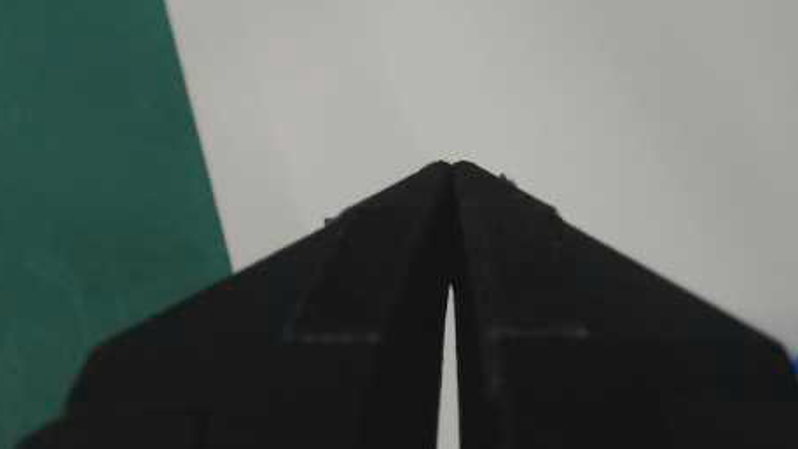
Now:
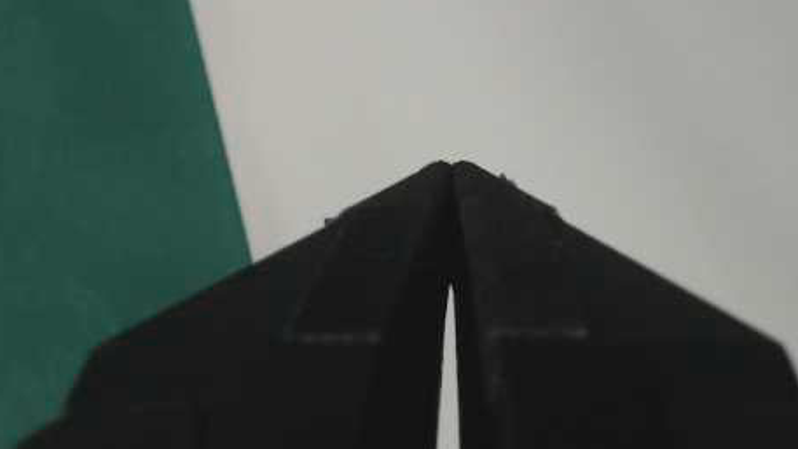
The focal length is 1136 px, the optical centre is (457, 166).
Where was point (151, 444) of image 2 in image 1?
on the gripper
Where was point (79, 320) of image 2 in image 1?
[44, 289]
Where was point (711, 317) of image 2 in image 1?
on the gripper
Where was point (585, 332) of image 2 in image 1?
on the gripper
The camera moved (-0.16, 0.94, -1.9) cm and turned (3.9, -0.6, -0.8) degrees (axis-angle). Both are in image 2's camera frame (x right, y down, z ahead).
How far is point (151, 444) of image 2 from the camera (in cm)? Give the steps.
Same point in image 1: it moves with the camera, so can't triangulate
Estimated depth ≈ 7.8 cm
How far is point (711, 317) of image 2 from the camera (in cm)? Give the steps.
Same point in image 1: it moves with the camera, so can't triangulate
Estimated depth ≈ 9.8 cm
